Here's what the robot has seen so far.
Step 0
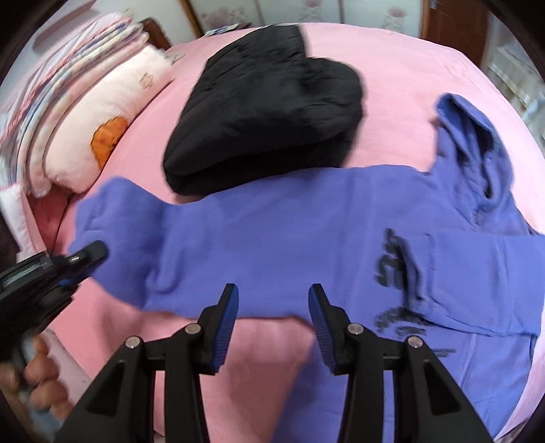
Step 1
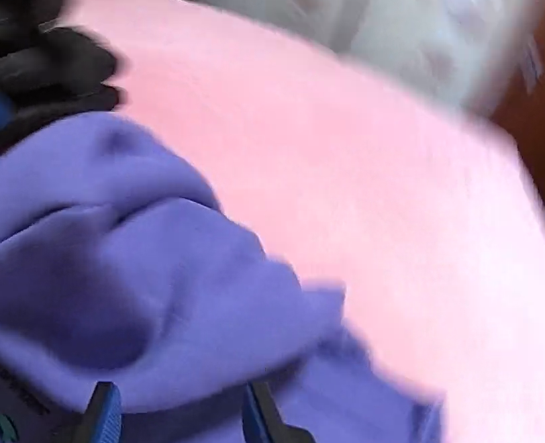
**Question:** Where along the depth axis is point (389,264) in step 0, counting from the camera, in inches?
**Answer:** I'd estimate 8.8 inches.

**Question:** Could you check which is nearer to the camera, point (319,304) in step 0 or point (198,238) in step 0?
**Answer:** It looks like point (319,304) in step 0 is nearer.

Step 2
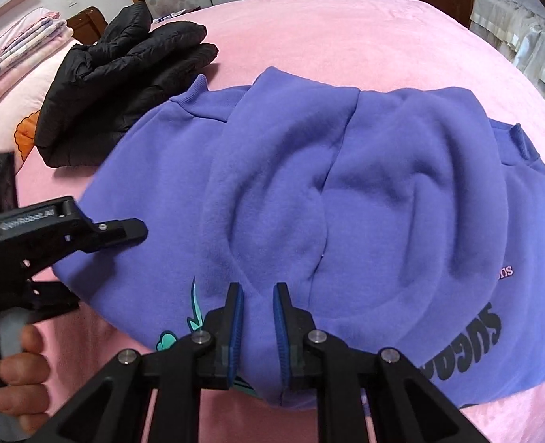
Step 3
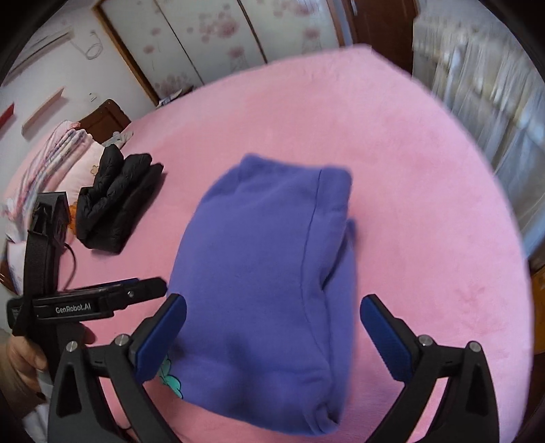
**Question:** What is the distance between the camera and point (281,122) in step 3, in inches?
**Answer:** Roughly 19.0 inches.

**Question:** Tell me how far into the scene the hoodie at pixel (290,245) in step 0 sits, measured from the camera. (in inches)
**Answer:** Its depth is about 9.7 inches.

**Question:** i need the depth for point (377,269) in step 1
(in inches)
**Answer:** Around 17.9 inches.

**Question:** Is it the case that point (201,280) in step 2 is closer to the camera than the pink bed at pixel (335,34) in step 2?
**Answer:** Yes.

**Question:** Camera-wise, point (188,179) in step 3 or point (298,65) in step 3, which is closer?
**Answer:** The nearer one is point (188,179) in step 3.

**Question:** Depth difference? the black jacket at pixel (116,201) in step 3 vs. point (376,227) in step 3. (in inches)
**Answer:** 5.5 inches farther.

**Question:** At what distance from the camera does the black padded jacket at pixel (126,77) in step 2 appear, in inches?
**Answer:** It's roughly 8.4 inches from the lens.

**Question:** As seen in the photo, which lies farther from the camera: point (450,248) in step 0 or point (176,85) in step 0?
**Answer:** Point (176,85) in step 0 sits farther back.

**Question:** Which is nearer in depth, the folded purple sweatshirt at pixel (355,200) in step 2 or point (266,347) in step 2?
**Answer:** The nearer one is point (266,347) in step 2.

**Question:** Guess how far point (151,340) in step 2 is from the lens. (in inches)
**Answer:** It's roughly 5.1 inches from the lens.

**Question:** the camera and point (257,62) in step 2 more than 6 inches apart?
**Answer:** Yes.

